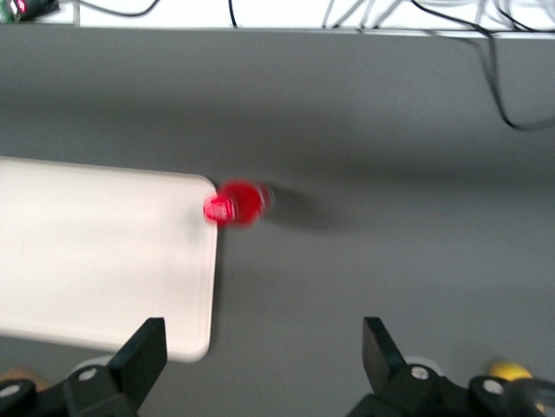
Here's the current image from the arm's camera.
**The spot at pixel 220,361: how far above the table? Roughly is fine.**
About 0 centimetres

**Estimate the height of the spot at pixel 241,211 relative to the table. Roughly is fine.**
About 15 centimetres

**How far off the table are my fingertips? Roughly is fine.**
About 31 centimetres

